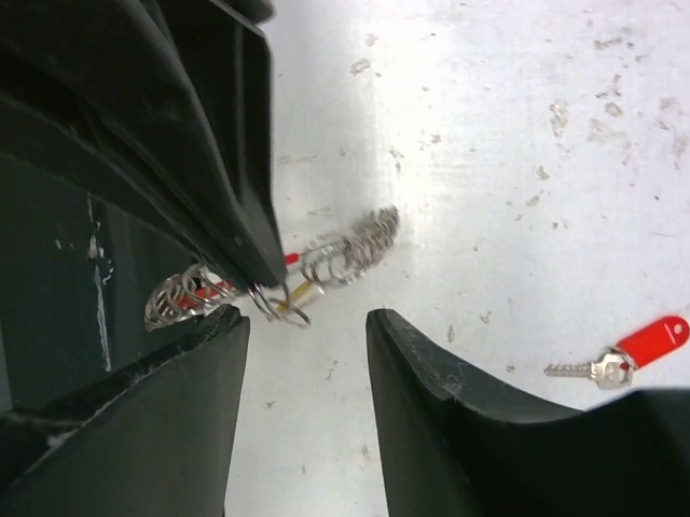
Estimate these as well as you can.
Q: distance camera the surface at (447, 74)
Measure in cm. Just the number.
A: 28.4
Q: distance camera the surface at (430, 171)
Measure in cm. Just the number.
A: 29.1
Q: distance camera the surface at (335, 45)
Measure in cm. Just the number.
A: 28.0
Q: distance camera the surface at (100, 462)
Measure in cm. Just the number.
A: 5.1
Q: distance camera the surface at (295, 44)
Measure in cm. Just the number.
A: 27.9
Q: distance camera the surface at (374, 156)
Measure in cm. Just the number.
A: 28.8
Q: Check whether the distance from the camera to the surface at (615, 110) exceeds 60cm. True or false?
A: False.
